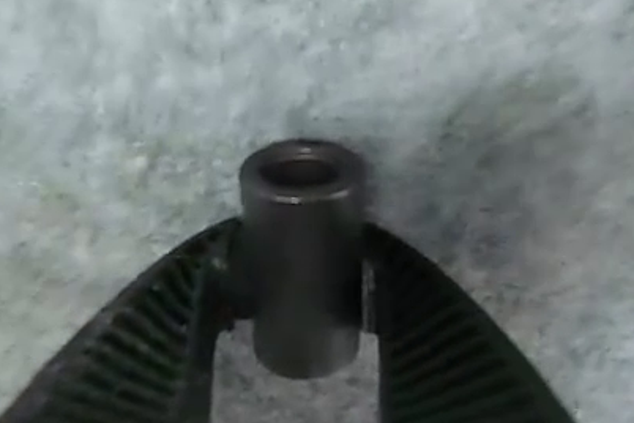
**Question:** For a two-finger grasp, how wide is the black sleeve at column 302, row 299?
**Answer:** 0.022 m.

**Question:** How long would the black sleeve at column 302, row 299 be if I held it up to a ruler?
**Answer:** 0.042 m.

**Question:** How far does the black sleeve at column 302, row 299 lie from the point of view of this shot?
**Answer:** 0.112 m.

